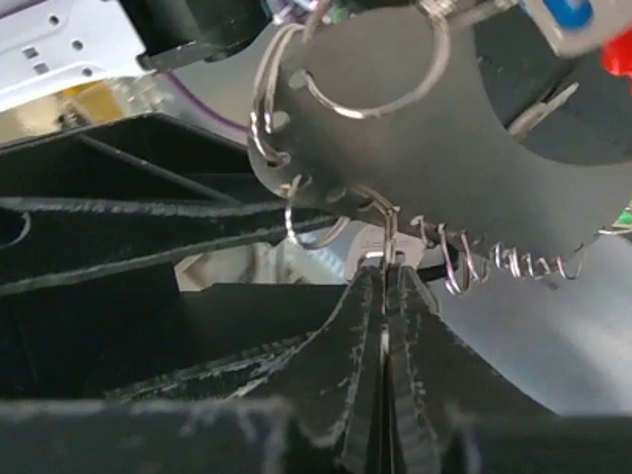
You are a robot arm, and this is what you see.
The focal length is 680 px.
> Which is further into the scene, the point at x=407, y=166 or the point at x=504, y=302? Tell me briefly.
The point at x=504, y=302, I'd say.
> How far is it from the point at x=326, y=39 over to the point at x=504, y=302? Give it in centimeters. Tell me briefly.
About 49.7 cm apart.
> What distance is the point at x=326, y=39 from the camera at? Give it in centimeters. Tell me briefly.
14.7 cm or so.
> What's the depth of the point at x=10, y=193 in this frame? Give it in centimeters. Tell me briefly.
Its depth is about 15.6 cm.
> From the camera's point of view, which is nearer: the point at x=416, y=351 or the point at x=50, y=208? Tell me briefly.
It looks like the point at x=416, y=351 is nearer.
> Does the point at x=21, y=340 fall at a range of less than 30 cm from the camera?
yes
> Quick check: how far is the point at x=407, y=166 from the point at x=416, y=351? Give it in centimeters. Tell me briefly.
Straight line: 7.4 cm.
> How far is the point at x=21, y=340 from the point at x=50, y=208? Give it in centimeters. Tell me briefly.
Approximately 4.3 cm.
